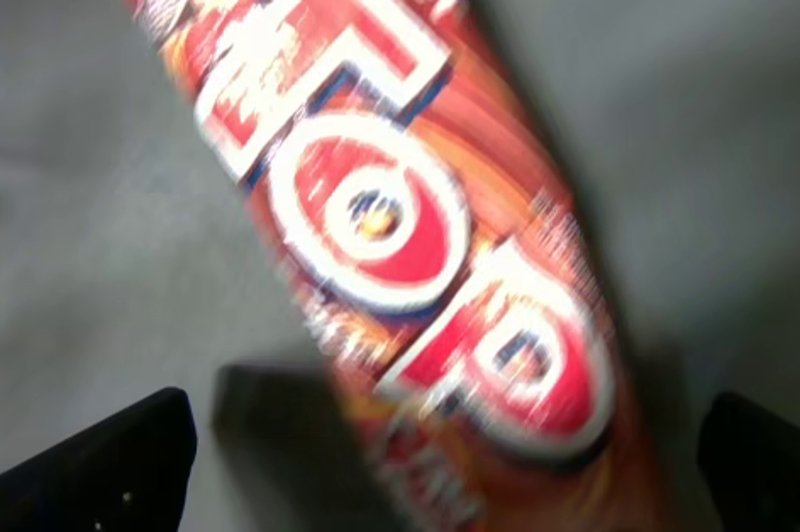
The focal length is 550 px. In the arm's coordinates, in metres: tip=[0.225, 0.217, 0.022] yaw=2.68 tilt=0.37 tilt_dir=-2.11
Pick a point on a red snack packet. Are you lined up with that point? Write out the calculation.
Red snack packet: at (333, 65)
Spot straight below the gripper: (439, 422)
Gap right in the picture ≈ -0.016 m
Gap up in the picture ≈ 0.058 m
Picture right, in the arm's axes = (cos(yaw), sin(yaw)) = (cos(2.68), sin(2.68)) = (-0.895, 0.445)
Picture up, in the arm's axes = (-sin(yaw), cos(yaw)) = (-0.445, -0.895)
Move = gap right × picture right + gap up × picture up = -0.016 × (-0.895, 0.445) + 0.058 × (-0.445, -0.895) = (-0.011, -0.059) m
Goal = tip + move = (0.225, 0.217) + (-0.011, -0.059) = (0.214, 0.158) m
Length of the move = √((-0.011)² + (-0.059)²) = 0.060 m
Lined up (within 0.02 m)? 0.060 ≥ 0.02, so no
